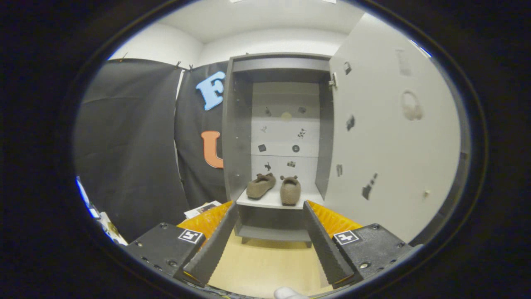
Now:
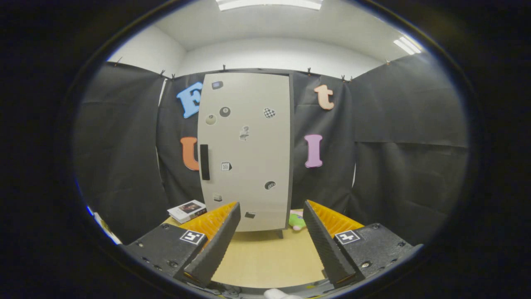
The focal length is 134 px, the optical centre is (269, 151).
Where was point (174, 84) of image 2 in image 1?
[192, 75]
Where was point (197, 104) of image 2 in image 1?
[220, 94]
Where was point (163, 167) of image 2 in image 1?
[182, 165]
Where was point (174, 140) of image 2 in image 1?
[194, 135]
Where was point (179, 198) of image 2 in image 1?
[199, 198]
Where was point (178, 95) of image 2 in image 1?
[198, 86]
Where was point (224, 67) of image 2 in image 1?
[247, 54]
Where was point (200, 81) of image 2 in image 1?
[222, 70]
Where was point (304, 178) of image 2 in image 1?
hidden
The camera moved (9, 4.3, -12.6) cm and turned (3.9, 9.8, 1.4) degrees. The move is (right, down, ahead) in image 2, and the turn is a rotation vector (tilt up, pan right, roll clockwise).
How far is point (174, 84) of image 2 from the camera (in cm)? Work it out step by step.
In image 1: (192, 75)
Lens distortion: too large to triangulate
Depth ≈ 90.0 cm
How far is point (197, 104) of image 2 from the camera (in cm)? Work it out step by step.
In image 1: (220, 94)
Lens distortion: too large to triangulate
Depth ≈ 92.0 cm
